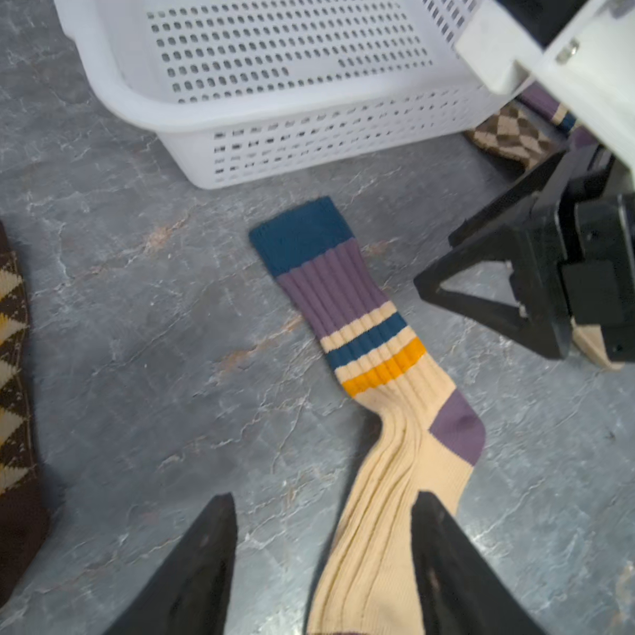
### Splitting the photo into two halves along a vertical line through the gripper, is the tan sock at <426, 453> found in the right or left part?
right

### Suppose the image is cut in two down the middle and only the right piece is saved. Is the tan sock at <426, 453> in the saved piece?
yes

